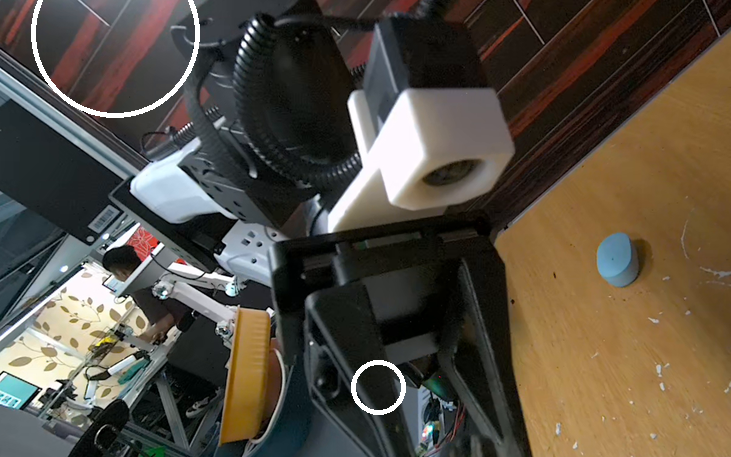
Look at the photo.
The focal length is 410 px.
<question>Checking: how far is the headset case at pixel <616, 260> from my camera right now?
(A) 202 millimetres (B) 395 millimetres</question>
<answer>B</answer>
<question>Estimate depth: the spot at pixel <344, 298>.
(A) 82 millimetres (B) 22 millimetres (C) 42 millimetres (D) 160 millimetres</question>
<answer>D</answer>
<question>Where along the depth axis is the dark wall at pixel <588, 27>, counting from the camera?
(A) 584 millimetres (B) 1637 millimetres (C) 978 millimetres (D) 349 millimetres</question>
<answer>A</answer>
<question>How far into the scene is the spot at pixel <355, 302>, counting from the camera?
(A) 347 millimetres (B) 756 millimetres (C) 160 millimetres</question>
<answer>C</answer>
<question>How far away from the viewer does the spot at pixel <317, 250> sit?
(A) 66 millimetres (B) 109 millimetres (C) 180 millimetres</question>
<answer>C</answer>
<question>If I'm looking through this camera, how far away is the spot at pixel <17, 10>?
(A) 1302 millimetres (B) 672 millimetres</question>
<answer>B</answer>
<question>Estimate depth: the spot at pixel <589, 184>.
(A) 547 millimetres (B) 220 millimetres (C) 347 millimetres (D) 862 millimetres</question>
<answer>A</answer>
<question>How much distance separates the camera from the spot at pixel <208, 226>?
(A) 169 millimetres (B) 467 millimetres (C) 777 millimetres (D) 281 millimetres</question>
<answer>B</answer>
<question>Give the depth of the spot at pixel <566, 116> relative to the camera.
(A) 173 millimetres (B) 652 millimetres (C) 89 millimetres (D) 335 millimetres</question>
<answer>B</answer>
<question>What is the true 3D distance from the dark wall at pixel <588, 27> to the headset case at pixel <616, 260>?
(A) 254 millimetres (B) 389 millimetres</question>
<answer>B</answer>
